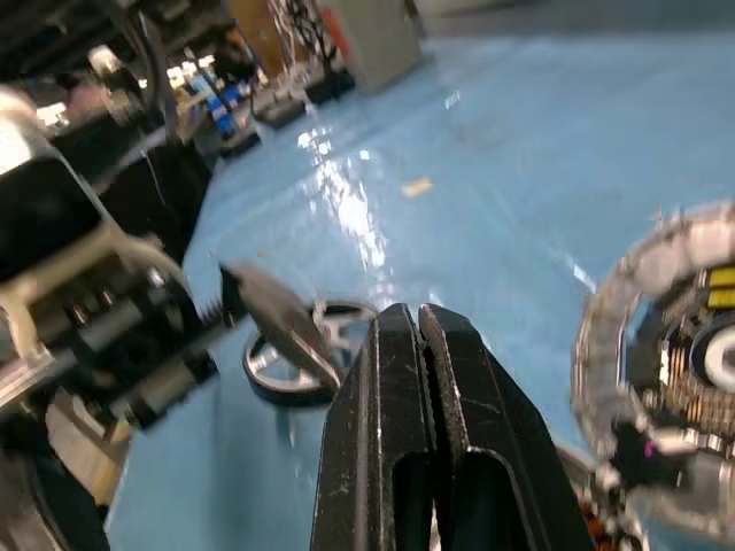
the spoked rotor located at [292, 397] vs the surface at [378, 408] depth delta - 157 millimetres
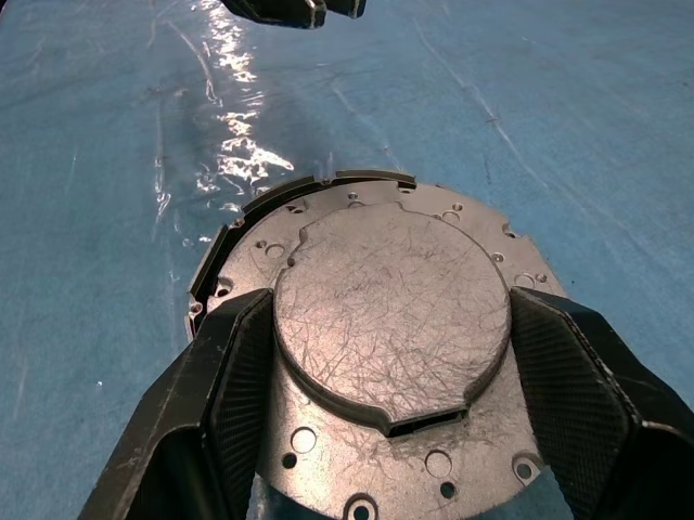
the surface at [563, 130] vs the surface at [268, 443] depth delta - 133 millimetres
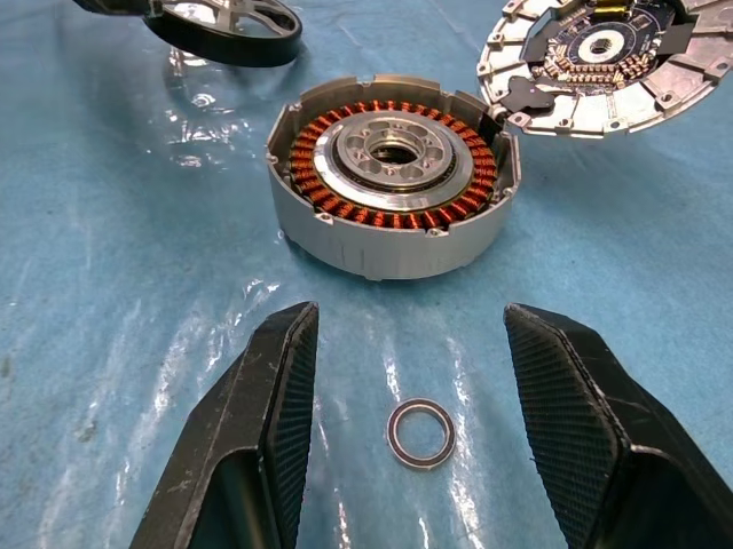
the surface at [217, 122] vs the surface at [501, 275] depth delta - 52 millimetres
